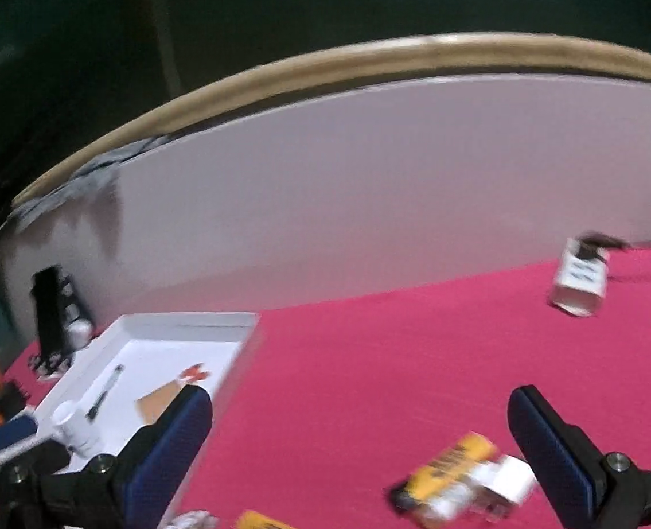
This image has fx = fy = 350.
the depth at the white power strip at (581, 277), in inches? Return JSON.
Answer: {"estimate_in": 12.1}
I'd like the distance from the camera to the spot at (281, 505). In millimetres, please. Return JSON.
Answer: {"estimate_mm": 214}
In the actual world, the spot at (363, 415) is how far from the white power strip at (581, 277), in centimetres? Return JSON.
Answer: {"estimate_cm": 27.0}
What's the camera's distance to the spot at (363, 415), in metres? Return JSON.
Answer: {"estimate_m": 0.276}
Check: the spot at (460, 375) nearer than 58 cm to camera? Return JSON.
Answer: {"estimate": true}
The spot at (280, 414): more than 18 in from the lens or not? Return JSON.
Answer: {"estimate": false}
